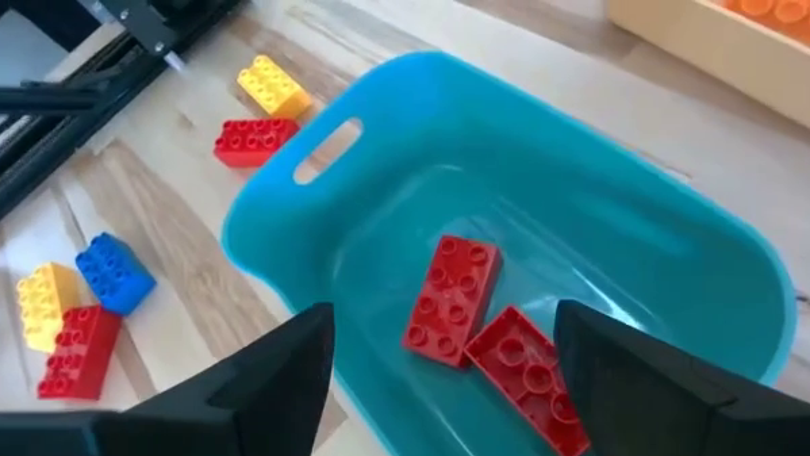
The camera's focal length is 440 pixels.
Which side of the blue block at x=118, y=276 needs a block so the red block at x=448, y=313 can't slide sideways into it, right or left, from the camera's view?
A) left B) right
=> B
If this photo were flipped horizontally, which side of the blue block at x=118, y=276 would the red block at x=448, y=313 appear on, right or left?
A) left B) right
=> A
